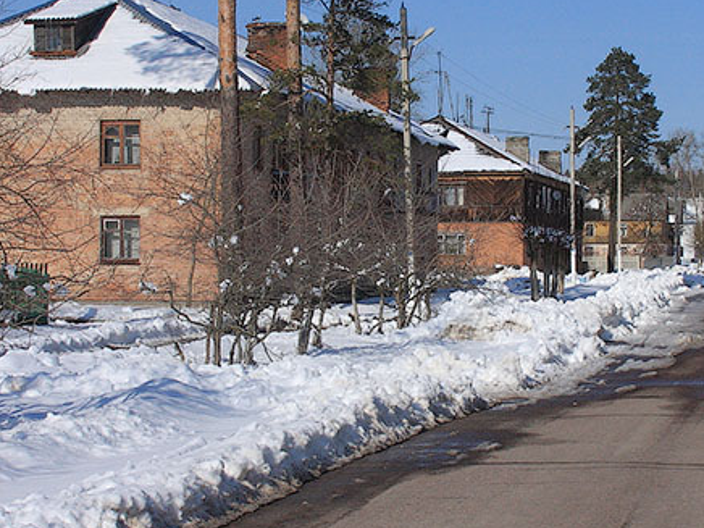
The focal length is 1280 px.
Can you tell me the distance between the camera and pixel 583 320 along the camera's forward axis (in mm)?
27597

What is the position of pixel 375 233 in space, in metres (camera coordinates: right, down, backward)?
(0.44, -0.56, -23.35)

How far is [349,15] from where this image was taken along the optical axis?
35.3m

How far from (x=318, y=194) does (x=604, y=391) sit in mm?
5796

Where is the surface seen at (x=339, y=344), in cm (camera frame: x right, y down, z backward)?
(-20, 141, -2256)

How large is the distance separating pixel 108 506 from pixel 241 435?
2.99m

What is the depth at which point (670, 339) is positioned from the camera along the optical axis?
27878 mm

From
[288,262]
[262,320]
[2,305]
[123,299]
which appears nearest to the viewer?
[2,305]

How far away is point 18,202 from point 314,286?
7.07 meters

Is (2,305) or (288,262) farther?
(288,262)

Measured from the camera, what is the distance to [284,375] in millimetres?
16259

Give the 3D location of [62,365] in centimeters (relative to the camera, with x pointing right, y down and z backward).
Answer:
(-367, 129, -1670)

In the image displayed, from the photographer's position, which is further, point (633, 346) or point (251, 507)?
point (633, 346)

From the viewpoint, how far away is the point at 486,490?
10.1 metres

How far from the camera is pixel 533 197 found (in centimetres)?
7156

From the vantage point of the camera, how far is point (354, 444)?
12454 mm

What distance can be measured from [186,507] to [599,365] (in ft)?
45.4

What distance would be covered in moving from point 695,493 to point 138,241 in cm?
2993

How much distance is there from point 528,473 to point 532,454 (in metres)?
1.14

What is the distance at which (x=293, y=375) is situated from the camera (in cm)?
1630

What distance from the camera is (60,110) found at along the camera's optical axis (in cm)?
3799

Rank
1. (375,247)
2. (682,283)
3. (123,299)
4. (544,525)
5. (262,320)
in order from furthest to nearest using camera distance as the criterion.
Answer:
(682,283) → (123,299) → (262,320) → (375,247) → (544,525)

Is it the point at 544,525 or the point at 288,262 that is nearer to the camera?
the point at 544,525
